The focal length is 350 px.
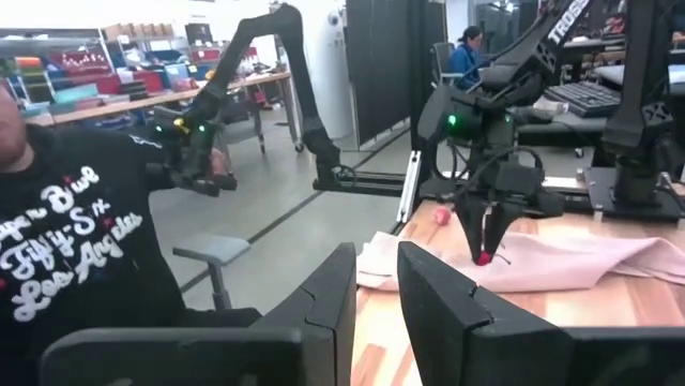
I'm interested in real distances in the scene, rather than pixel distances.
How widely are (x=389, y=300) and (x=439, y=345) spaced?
1.294 ft

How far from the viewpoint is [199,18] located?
153.64 inches

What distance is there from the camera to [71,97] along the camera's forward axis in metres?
2.37

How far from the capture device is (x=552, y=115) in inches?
38.11

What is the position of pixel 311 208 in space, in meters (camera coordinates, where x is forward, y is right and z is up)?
(2.820, -0.256, -0.109)

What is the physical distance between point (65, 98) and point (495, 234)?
2.90m

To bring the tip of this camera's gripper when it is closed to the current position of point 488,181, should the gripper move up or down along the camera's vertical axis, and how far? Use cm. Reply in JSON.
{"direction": "up", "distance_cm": 3.6}

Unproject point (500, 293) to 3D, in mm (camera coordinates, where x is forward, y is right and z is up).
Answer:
(443, 201, -125)

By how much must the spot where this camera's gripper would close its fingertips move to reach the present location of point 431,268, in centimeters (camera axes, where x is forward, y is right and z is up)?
(-2.5, 1.1, 0.1)

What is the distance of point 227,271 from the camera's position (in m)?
2.08

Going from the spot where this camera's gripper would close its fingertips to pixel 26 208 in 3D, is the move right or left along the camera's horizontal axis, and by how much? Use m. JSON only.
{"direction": "left", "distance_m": 0.514}

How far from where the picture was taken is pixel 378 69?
3825 mm

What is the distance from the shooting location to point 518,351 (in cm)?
4.8

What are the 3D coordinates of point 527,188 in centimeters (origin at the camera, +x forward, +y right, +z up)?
(43.1, 22.9, 0.9)

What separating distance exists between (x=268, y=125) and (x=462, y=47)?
2.87 meters

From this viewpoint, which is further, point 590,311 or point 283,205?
point 283,205

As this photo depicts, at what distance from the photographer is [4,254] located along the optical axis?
530 millimetres

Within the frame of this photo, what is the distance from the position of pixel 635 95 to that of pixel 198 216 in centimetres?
295.3

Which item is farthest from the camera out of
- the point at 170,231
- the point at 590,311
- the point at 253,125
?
the point at 253,125

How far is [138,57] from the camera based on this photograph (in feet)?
11.73

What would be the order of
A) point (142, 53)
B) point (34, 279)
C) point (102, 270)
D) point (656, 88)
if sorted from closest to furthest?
1. point (656, 88)
2. point (34, 279)
3. point (102, 270)
4. point (142, 53)

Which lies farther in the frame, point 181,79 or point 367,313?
point 181,79

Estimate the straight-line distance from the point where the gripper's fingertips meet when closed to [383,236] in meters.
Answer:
0.47

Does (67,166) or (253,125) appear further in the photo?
(253,125)

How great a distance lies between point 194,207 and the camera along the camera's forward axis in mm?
3099

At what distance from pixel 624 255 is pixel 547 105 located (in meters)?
0.73

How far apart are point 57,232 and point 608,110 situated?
1.28 m
